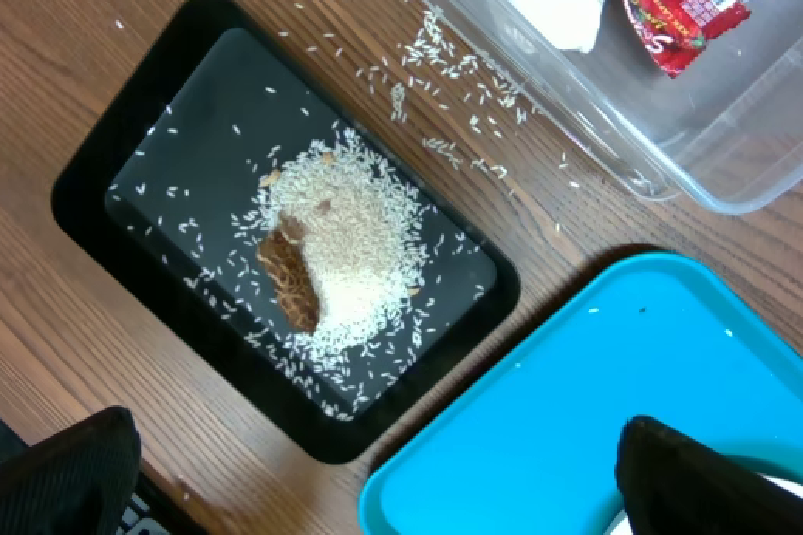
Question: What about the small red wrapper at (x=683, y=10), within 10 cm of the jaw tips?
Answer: no

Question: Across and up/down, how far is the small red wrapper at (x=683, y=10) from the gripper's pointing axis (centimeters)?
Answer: You'd move 16.8 cm to the right and 7.5 cm up.

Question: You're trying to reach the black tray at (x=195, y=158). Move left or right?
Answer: I'd say left.

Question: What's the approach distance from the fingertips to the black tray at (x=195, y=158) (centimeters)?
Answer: It's 26.9 cm.

